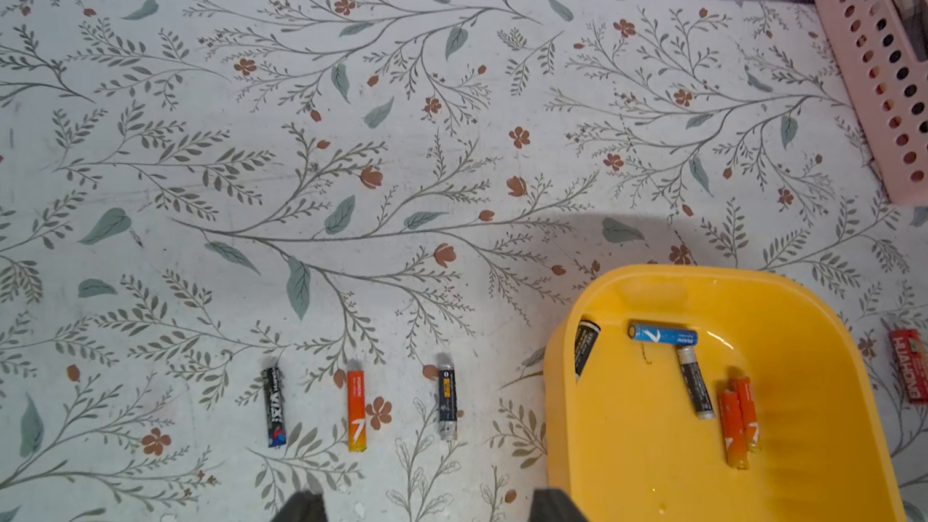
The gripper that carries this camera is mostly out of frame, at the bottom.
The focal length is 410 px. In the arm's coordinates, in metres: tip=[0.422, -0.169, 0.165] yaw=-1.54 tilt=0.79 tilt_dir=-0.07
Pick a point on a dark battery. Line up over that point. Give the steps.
Dark battery: pixel (272, 378)
Going straight down, the gripper lands at: (413, 456)
Error right in the picture ≈ -0.084 m
Error up in the picture ≈ 0.043 m
Picture right, in the arm's axes = (cos(yaw), sin(yaw)) = (cos(-1.54), sin(-1.54)) = (0.031, -1.000)
Picture up, in the arm's axes = (-sin(yaw), cos(yaw)) = (1.000, 0.031)
Move = error right * picture right + error up * picture up = -0.084 * (0.031, -1.000) + 0.043 * (1.000, 0.031) = (0.040, 0.085) m
Target = tip + move = (0.422, -0.169) + (0.040, 0.085) = (0.462, -0.084) m
Length of the move = sqrt(0.040^2 + 0.085^2) = 0.094 m
Lined up already (within 0.02 m)? 0.094 >= 0.02, so no
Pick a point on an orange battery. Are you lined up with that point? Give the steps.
Orange battery: pixel (358, 442)
Going straight down, the gripper lands at: (413, 456)
Error right in the picture ≈ -0.032 m
Error up in the picture ≈ 0.009 m
Picture right, in the arm's axes = (cos(yaw), sin(yaw)) = (cos(-1.54), sin(-1.54)) = (0.031, -1.000)
Picture up, in the arm's axes = (-sin(yaw), cos(yaw)) = (1.000, 0.031)
Move = error right * picture right + error up * picture up = -0.032 * (0.031, -1.000) + 0.009 * (1.000, 0.031) = (0.008, 0.032) m
Target = tip + move = (0.422, -0.169) + (0.008, 0.032) = (0.430, -0.137) m
Length of the move = sqrt(0.008^2 + 0.032^2) = 0.033 m
Lined up (within 0.02 m)? 0.033 >= 0.02, so no
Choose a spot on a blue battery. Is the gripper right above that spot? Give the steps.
Blue battery: pixel (645, 332)
Going straight down, the gripper lands at: (413, 456)
Error right in the picture ≈ 0.146 m
Error up in the picture ≈ 0.069 m
Picture right, in the arm's axes = (cos(yaw), sin(yaw)) = (cos(-1.54), sin(-1.54)) = (0.031, -1.000)
Picture up, in the arm's axes = (-sin(yaw), cos(yaw)) = (1.000, 0.031)
Move = error right * picture right + error up * picture up = 0.146 * (0.031, -1.000) + 0.069 * (1.000, 0.031) = (0.074, -0.144) m
Target = tip + move = (0.422, -0.169) + (0.074, -0.144) = (0.496, -0.313) m
Length of the move = sqrt(0.074^2 + (-0.144)^2) = 0.162 m
Lined up (within 0.02 m)? 0.162 >= 0.02, so no
